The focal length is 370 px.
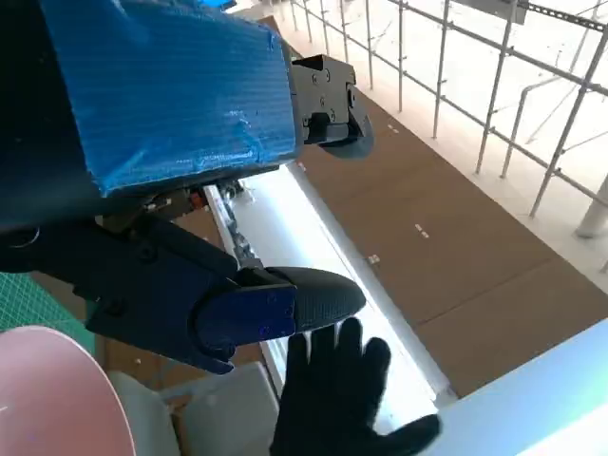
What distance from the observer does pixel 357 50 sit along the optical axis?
12.997 feet

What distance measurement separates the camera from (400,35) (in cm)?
329.6

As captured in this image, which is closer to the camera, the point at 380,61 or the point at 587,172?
the point at 587,172

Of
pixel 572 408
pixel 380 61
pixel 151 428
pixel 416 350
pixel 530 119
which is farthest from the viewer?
pixel 380 61

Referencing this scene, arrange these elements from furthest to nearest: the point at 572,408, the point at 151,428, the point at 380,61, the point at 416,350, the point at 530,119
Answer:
1. the point at 380,61
2. the point at 530,119
3. the point at 416,350
4. the point at 151,428
5. the point at 572,408

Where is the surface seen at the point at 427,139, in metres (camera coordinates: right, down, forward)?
(1.025, -0.753, 3.067)

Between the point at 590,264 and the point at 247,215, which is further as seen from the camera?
the point at 247,215

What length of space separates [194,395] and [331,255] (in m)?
1.27

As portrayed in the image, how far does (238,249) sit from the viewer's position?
8.865ft

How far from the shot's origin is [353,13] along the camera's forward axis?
3.93m

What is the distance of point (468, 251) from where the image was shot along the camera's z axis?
6.576ft

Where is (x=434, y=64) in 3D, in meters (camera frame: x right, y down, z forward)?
(1.112, -1.404, 3.123)

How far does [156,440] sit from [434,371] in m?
1.20

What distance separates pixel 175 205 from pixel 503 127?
2522 mm

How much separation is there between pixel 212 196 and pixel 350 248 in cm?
119.9

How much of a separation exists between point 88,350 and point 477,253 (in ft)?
6.26

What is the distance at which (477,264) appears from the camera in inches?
76.43

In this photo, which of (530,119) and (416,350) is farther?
(530,119)

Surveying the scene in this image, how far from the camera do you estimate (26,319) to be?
436 millimetres

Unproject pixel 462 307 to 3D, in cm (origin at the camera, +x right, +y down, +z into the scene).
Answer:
(78.1, 37.7, 181.8)

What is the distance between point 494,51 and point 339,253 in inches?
71.42

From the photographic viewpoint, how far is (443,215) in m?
2.21

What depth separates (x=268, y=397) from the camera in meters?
1.49
